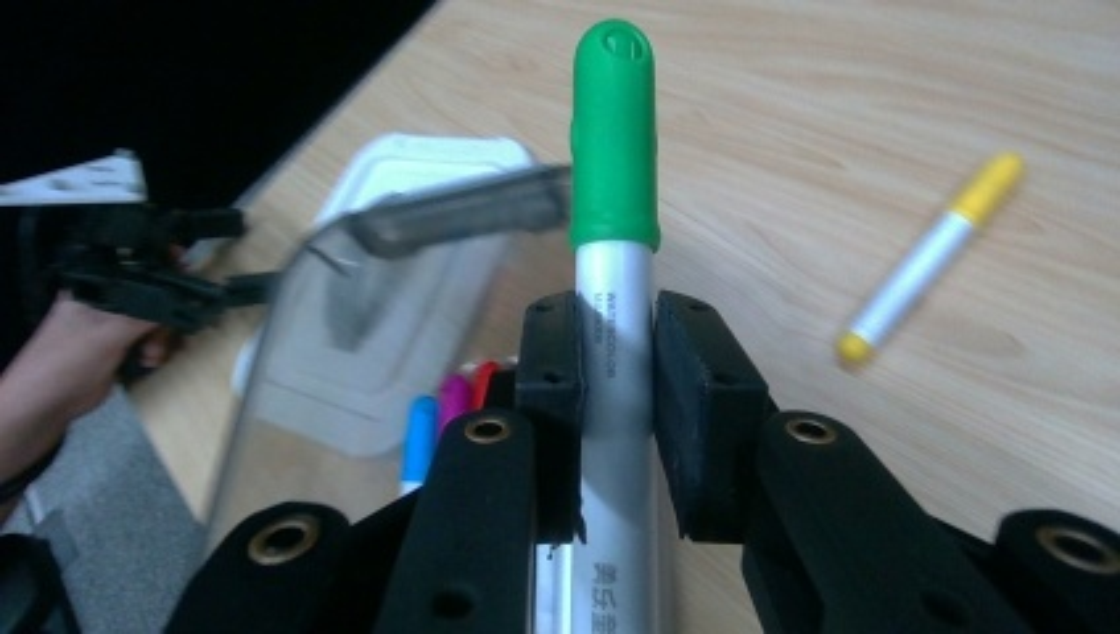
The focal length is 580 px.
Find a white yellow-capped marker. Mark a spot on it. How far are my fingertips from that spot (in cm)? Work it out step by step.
Where the fingertips would meet: pixel (604, 360), depth ≈ 11.2 cm
White yellow-capped marker: pixel (986, 191), depth ≈ 27.9 cm
Ahead = object depth - fingertip depth = 27.9 - 11.2 = 16.7 cm
Right of the fingertips ≈ 20.2 cm
Down from the fingertips ≈ -7.1 cm
Total distance = sqrt(ahead^2 + right^2 + down^2) = sqrt(16.7^2 + 20.2^2 + (-7.1)^2) = 27.2 cm
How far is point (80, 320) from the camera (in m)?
0.390
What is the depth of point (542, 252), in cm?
37.1
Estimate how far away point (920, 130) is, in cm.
32.1
